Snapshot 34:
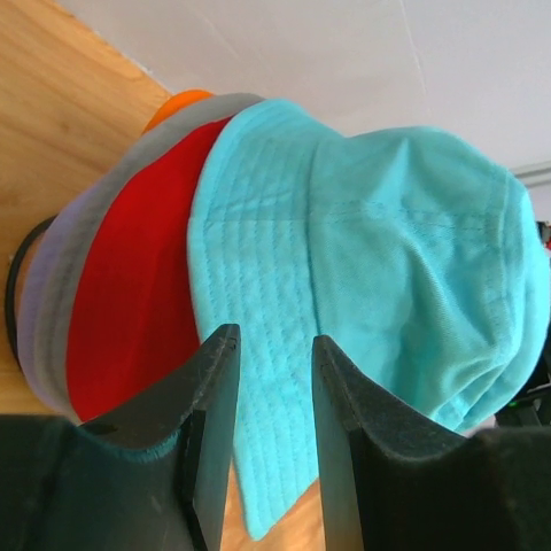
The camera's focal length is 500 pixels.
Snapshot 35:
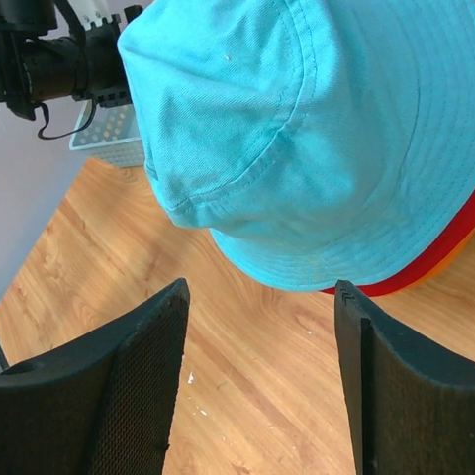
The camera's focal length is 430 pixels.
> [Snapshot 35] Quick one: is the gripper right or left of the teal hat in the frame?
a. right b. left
b
